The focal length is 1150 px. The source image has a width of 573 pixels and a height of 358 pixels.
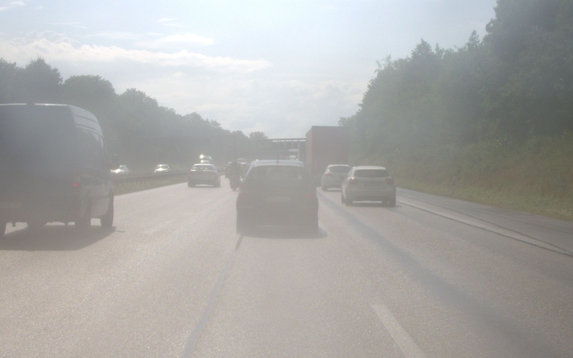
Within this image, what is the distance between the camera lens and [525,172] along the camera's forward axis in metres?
57.6

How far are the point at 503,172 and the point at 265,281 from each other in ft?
164

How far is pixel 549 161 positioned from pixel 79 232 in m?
36.1

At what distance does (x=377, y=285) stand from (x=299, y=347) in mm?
4851

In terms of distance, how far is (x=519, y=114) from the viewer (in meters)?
77.7

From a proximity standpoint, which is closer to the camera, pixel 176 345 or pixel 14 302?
pixel 176 345

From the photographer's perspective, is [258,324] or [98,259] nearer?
[258,324]

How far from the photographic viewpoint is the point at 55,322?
422 inches

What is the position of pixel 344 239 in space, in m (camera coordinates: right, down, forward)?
(1.13, 1.17, 22.43)

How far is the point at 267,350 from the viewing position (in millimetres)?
9344

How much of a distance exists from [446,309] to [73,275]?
5498mm

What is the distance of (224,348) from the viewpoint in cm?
931

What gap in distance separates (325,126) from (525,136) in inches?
565

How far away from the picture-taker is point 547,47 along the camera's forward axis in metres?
62.7

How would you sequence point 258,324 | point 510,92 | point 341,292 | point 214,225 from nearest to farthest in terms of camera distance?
1. point 258,324
2. point 341,292
3. point 214,225
4. point 510,92

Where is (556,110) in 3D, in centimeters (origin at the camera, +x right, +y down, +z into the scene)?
(1612, -407, 6848)

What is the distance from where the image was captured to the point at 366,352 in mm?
9104

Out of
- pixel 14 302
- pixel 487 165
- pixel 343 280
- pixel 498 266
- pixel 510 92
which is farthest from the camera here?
pixel 510 92

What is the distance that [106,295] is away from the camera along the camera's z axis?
42.5 ft

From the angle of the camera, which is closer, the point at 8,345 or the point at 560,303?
the point at 8,345

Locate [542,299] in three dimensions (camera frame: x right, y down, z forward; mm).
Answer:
(2849, 1337, 12805)

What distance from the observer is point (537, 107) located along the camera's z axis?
3019 inches

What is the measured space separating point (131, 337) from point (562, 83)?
5781 cm
